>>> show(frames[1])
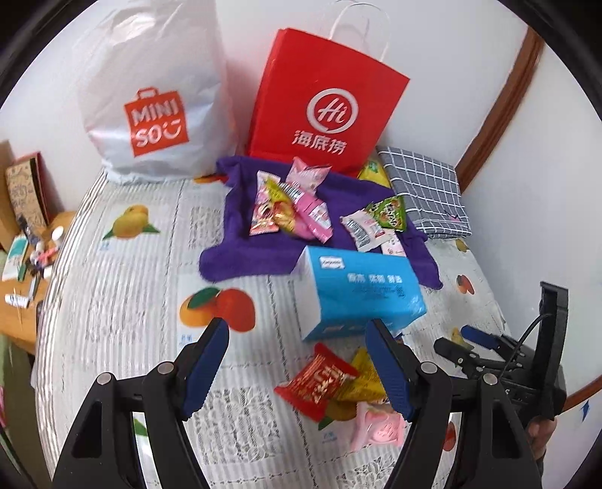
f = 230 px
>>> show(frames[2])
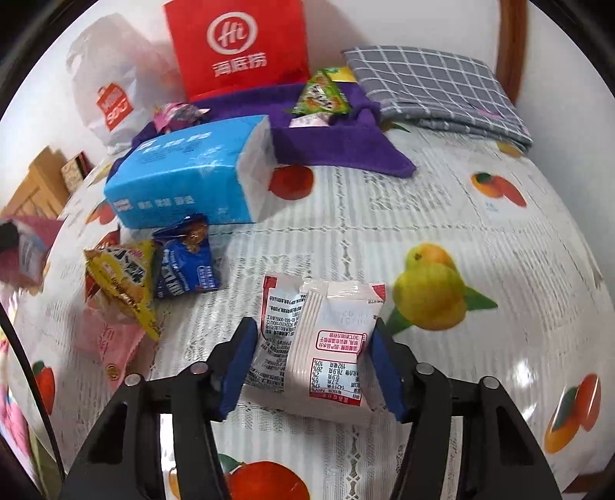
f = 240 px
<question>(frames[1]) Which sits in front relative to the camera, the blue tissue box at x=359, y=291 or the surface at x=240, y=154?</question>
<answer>the blue tissue box at x=359, y=291</answer>
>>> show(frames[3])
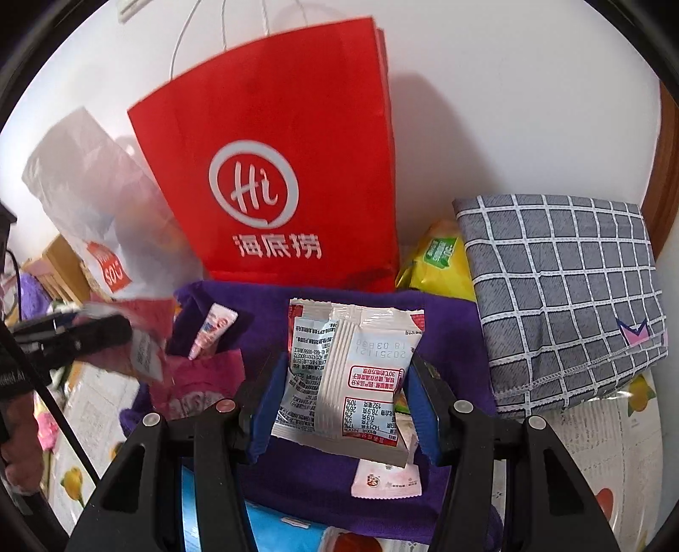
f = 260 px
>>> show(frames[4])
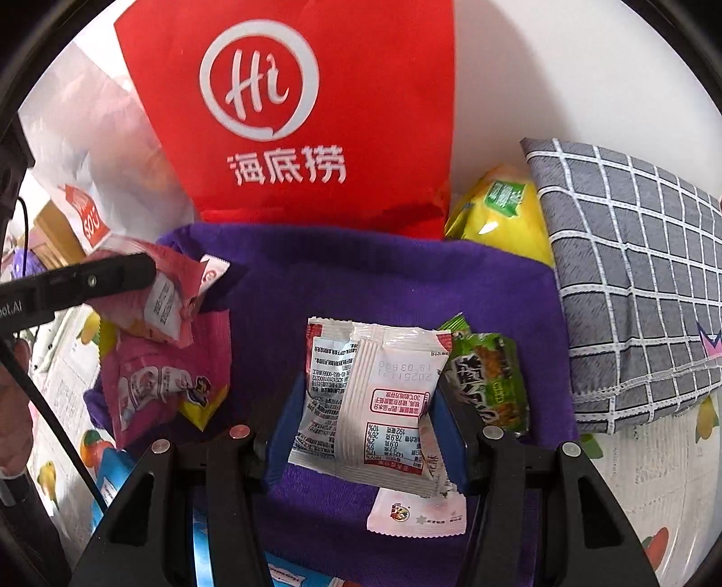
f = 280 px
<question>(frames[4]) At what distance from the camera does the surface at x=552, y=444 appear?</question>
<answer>106 millimeters</answer>
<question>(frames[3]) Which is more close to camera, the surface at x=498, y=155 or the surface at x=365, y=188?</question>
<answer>the surface at x=365, y=188</answer>
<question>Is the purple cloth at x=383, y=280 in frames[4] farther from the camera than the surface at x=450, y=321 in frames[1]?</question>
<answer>no</answer>
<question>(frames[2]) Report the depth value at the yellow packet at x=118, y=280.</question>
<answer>108 millimeters</answer>
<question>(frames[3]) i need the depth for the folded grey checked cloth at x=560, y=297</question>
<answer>202 millimeters</answer>
